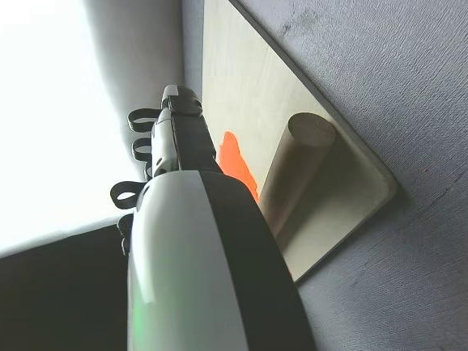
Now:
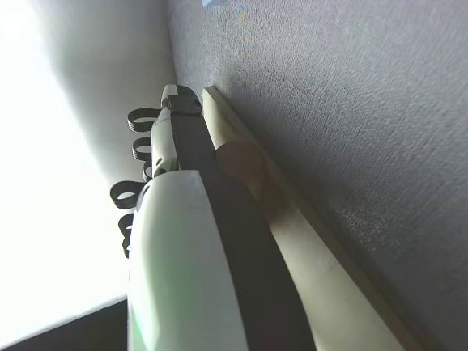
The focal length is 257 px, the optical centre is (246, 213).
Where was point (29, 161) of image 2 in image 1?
[39, 50]
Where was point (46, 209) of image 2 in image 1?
[48, 106]
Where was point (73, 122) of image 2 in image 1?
[84, 16]
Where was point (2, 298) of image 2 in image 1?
out of view
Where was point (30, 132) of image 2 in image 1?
[44, 19]
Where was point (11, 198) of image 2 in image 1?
[18, 88]
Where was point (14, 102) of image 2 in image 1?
out of view
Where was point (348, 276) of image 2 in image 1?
[304, 88]
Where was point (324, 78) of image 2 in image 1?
out of view
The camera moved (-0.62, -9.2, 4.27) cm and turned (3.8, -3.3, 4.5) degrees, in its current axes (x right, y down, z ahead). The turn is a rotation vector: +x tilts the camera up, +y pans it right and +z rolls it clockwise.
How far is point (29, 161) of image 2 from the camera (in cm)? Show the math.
In image 1: (39, 50)
Lens distortion: too large to triangulate
Depth ≈ 25.2 cm
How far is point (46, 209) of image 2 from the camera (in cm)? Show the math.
In image 1: (48, 106)
Lens distortion: too large to triangulate
Depth ≈ 30.1 cm
